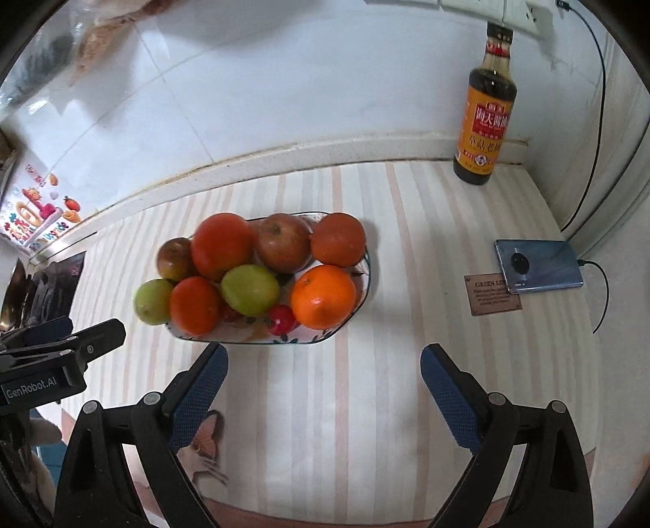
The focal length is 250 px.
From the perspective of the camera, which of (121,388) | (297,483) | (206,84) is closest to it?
(297,483)

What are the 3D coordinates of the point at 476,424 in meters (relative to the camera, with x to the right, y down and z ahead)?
(0.050, 0.049, 0.061)

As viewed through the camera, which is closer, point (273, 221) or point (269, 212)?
point (273, 221)

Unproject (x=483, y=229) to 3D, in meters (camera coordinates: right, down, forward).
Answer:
(0.211, -0.061, 0.280)

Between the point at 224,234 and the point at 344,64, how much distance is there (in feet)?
0.82

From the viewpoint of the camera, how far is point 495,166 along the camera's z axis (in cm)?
32.4

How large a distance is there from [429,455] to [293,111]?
442 millimetres

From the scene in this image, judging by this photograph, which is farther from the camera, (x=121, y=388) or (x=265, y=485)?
(x=121, y=388)

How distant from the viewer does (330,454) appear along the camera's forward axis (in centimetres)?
20.4

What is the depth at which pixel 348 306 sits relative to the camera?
21.8cm

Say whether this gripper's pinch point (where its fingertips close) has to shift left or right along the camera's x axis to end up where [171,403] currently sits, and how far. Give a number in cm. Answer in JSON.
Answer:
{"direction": "left", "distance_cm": 5.5}

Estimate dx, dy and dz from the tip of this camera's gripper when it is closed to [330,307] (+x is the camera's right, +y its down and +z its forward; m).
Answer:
(0.005, -0.010, 0.085)

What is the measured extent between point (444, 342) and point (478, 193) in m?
0.23

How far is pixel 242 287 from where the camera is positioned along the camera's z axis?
0.23 m

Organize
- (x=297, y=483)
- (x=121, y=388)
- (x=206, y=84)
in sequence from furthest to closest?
1. (x=121, y=388)
2. (x=206, y=84)
3. (x=297, y=483)

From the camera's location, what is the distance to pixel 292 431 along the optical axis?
8.68 inches

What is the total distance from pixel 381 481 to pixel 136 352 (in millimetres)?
364

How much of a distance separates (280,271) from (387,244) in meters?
0.13

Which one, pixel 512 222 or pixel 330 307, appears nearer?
pixel 330 307

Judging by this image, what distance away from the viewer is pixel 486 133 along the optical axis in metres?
0.23

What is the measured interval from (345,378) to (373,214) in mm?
204

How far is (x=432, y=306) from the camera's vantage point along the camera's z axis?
253 mm

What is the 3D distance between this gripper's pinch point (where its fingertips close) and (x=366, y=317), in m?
0.14

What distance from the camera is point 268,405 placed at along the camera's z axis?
0.24 metres

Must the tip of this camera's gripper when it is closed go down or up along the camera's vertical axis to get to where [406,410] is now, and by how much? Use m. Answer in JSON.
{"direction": "down", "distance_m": 0.095}

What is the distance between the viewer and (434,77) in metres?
0.23

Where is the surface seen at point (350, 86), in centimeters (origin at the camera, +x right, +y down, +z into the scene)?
(3.4, -24.3, 25.5)
